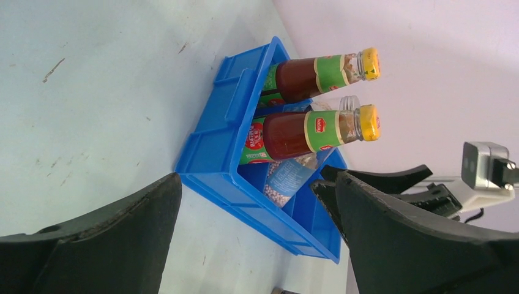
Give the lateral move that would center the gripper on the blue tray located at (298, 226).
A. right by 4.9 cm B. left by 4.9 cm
A. right by 4.9 cm

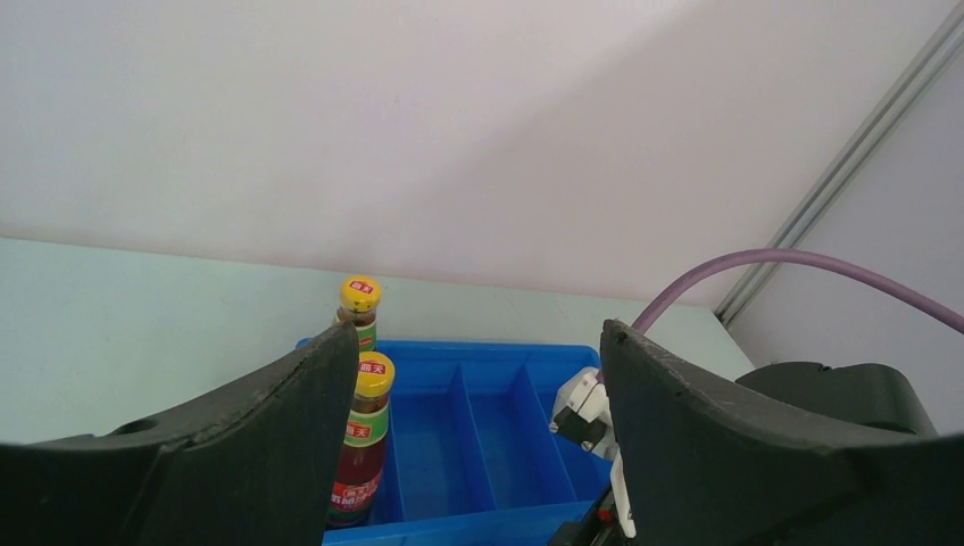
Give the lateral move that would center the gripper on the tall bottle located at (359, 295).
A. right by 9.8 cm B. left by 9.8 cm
B. left by 9.8 cm

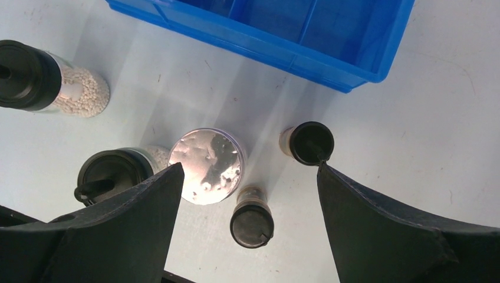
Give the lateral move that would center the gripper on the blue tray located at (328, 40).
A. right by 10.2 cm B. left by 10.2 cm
A. right by 10.2 cm

